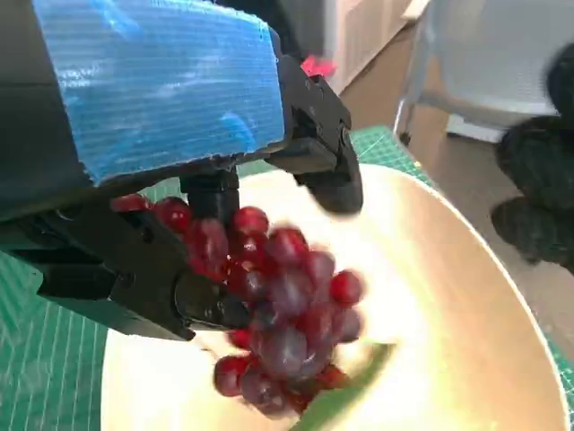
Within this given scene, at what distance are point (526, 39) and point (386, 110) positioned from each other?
3.477 feet

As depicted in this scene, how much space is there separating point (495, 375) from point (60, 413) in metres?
0.28

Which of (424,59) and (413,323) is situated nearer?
(413,323)

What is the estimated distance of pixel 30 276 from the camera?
305 mm

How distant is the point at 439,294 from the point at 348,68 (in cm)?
187.0

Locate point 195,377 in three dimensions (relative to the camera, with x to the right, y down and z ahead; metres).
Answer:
(-0.058, 0.104, 0.227)

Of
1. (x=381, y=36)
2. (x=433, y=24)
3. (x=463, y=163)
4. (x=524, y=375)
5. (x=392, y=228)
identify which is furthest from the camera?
(x=381, y=36)

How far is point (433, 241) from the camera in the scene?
260 mm

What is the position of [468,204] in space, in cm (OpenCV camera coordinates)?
(68.9, -5.1, 131.9)

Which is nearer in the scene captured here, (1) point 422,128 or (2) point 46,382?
(2) point 46,382

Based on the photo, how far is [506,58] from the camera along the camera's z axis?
2.708ft

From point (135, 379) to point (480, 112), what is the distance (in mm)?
1004

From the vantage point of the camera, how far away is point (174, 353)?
23.0 centimetres

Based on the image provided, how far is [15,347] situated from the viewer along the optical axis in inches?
10.30

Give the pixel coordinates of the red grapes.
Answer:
(273,314)

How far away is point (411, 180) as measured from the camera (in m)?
0.27

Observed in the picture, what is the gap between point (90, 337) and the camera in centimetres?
26.6

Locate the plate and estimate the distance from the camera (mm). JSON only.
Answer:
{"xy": [466, 305], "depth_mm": 231}

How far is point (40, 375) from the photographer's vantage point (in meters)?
0.25
